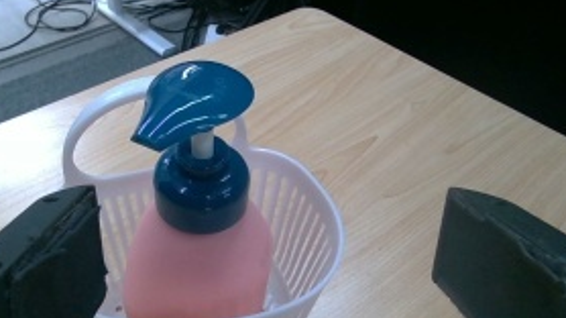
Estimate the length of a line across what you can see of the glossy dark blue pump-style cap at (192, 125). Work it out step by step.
True span ~ 6.1 cm
Edge pixels: (187, 230), (196, 61)
Apparent span = sqrt((196 - 187)**2 + (230 - 61)**2) = 169 px
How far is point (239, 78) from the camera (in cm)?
14.1
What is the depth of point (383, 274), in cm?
30.3
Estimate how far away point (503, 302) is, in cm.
8.2
